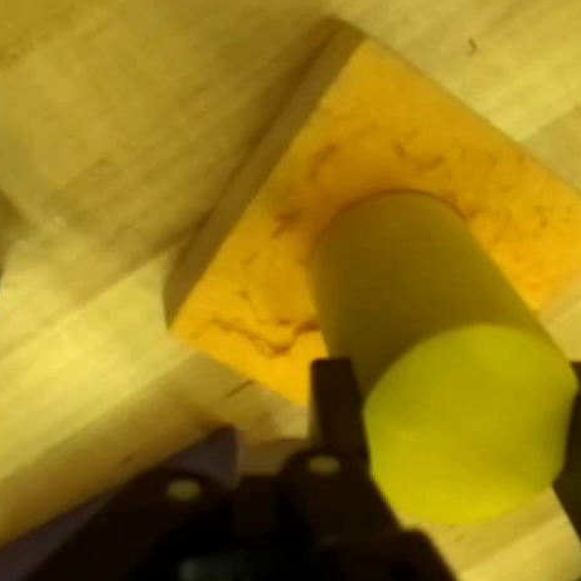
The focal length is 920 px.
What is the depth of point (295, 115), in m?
0.194
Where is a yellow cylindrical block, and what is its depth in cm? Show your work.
Pixel: (466, 378)
Edges: (359, 383), (536, 319)
Span in the image = √((536 − 359)² + (383 − 319)²) = 188 px
Physical span ≈ 3.1 cm
Distance from the camera = focal length × physical span / span in the image = 920 × 3.1 / 188 = 15.2 cm
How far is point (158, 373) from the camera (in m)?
0.228
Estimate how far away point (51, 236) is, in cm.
20.9
